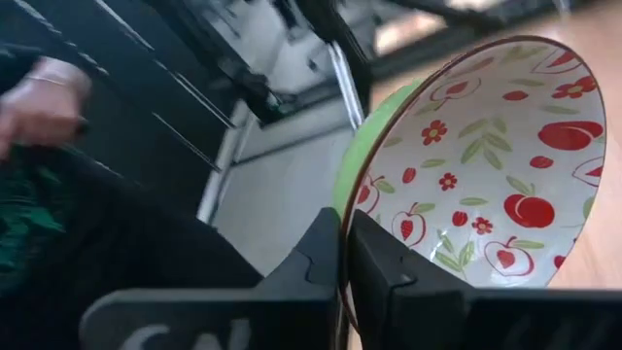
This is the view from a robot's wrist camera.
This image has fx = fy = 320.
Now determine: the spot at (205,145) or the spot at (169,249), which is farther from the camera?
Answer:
spot at (205,145)
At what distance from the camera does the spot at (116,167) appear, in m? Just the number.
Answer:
1.9
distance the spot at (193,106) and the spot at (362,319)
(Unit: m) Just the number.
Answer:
2.7
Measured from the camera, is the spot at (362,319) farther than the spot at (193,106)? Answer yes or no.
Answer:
no
